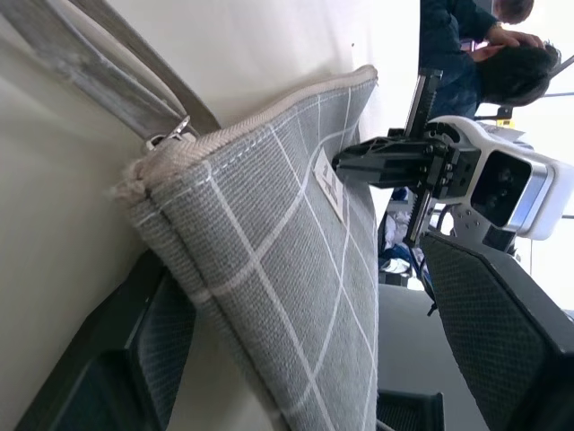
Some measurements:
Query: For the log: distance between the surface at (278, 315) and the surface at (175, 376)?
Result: 24 mm
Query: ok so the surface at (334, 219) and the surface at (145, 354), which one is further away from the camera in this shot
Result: The surface at (334, 219)
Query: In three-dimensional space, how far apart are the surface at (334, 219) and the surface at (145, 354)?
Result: 86 mm
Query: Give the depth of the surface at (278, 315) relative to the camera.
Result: 73 mm
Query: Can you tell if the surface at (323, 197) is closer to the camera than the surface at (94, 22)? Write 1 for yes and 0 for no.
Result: 0
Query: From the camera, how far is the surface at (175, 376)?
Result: 72 mm
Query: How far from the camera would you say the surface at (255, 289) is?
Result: 69 mm
